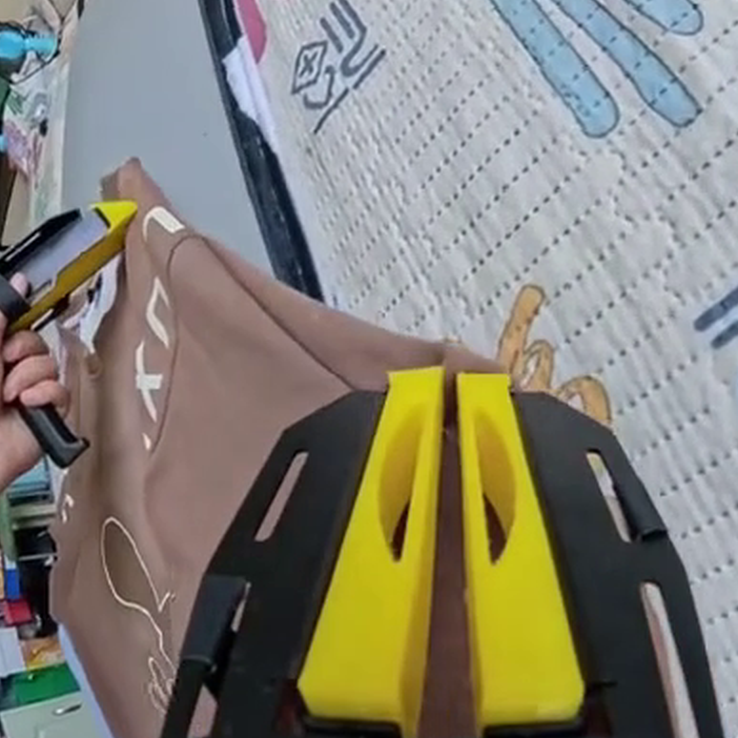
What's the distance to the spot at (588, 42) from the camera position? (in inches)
7.9 inches
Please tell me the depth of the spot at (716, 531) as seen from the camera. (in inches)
6.5 inches
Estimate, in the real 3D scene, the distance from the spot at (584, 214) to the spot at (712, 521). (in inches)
5.2 inches
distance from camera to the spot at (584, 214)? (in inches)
8.0 inches
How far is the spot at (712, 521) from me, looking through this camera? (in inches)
6.6 inches
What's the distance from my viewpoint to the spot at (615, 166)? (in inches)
7.6 inches
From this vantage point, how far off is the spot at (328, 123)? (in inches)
12.8 inches
